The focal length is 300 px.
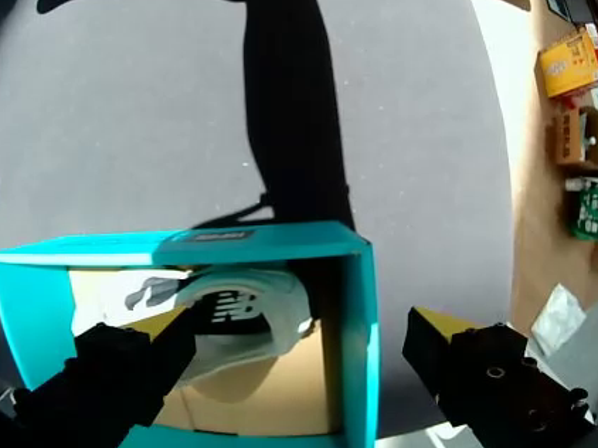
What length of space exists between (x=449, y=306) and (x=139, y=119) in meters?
0.439

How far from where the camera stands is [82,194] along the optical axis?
314 mm

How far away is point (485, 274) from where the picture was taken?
32.5 cm

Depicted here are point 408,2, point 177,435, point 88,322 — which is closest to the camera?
point 88,322

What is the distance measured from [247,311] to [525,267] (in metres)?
1.389

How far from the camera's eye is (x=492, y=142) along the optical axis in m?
0.308

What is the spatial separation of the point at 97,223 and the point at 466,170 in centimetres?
45.8

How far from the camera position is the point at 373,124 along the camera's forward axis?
1.006 ft

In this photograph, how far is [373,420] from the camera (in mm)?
193

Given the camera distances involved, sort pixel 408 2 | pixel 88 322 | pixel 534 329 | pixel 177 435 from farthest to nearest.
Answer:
pixel 534 329
pixel 177 435
pixel 408 2
pixel 88 322

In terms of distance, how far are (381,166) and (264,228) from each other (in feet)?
0.465

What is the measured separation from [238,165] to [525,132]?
1347 mm

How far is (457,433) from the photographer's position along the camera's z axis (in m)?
0.656

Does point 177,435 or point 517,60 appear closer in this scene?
point 177,435

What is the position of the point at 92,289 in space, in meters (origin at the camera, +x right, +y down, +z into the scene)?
(-0.269, 0.092, 0.320)

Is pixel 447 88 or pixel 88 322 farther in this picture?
pixel 447 88

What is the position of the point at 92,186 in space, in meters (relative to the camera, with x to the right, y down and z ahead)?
(-0.261, -0.042, 0.313)

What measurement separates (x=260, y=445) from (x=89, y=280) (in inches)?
12.26

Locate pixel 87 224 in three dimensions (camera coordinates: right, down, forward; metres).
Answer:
(-0.273, 0.007, 0.318)

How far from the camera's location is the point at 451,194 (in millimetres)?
314

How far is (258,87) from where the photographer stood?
0.992ft

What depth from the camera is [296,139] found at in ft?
1.012

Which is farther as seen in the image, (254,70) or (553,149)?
(553,149)
